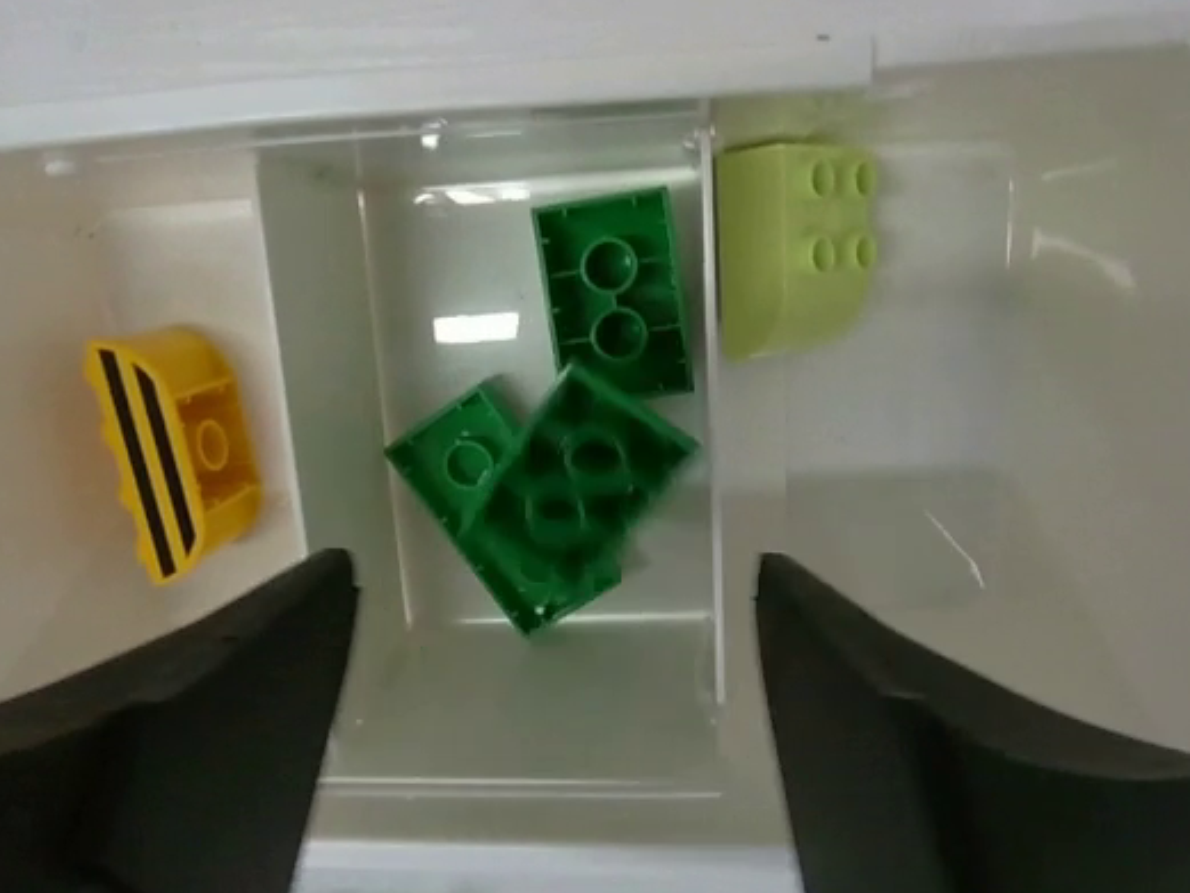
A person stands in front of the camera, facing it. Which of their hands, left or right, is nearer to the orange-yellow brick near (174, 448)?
Right
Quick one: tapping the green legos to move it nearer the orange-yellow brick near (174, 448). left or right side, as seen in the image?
Right
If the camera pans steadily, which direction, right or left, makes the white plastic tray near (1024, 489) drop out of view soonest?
Left
